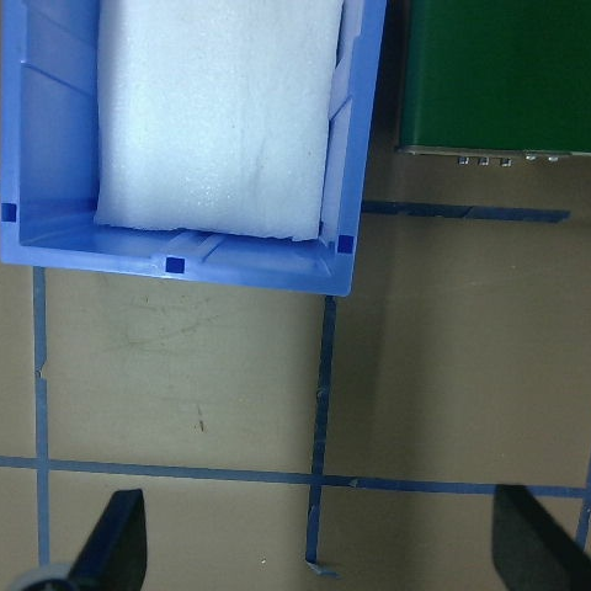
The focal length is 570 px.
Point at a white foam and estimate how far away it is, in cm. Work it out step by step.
Pixel: (213, 86)
Edges: (99, 108), (326, 120)
Apparent size = sqrt((326 - 99)^2 + (120 - 108)^2) = 227 px
Actual size: about 16.1 cm
Depth = focal length * actual size / apparent size = 570 * 16.1 / 227 = 40.4 cm
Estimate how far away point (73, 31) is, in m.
0.363
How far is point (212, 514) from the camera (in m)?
0.502
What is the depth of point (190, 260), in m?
0.319
